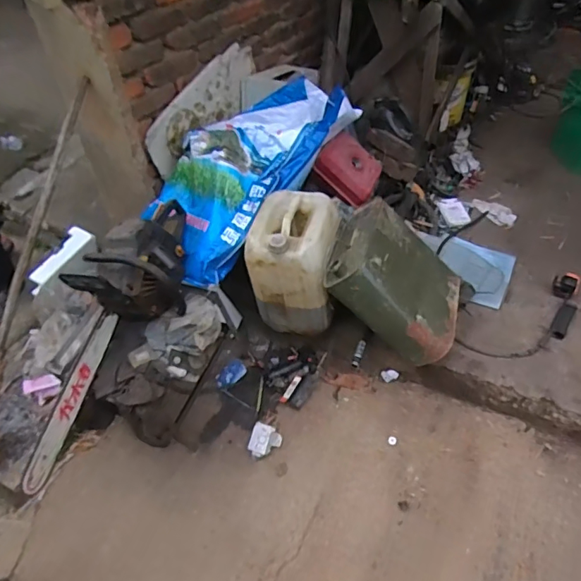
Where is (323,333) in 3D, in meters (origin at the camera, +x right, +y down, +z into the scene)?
(0.108, 0.138, 1.589)

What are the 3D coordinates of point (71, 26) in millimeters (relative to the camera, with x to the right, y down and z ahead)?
(-606, -731, 1359)

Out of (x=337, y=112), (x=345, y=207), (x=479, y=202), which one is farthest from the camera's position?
(x=479, y=202)

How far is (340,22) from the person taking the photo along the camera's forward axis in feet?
6.127

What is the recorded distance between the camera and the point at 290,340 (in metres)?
1.700

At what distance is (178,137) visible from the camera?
5.430ft

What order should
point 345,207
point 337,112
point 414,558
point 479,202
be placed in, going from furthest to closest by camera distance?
point 479,202
point 345,207
point 337,112
point 414,558

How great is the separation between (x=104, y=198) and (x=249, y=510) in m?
1.277

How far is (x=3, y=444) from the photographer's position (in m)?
1.581

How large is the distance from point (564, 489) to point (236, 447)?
0.925 metres

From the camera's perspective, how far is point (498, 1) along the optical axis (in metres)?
2.192

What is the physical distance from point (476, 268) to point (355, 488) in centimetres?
85.4

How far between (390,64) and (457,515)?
5.177 ft

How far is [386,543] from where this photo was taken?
4.234 feet

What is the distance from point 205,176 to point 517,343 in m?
1.080

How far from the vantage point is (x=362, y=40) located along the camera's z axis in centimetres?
188.9

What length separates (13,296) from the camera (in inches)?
60.63

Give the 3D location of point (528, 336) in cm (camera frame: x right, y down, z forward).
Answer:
(73.4, 14.2, 151.3)

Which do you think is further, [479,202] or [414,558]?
[479,202]

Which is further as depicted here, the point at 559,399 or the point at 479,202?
the point at 479,202

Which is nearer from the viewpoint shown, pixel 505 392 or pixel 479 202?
pixel 505 392

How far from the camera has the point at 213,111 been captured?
68.49 inches

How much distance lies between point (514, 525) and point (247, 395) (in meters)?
0.843
